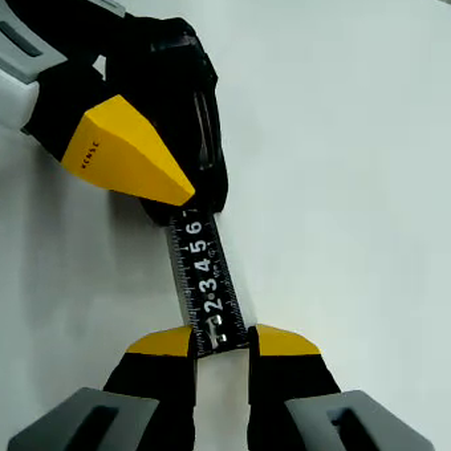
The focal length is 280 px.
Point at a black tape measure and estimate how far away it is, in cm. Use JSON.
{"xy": [200, 271], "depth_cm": 12.0}
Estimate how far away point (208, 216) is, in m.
0.13
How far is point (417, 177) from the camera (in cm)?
16.8
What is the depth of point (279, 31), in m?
0.25
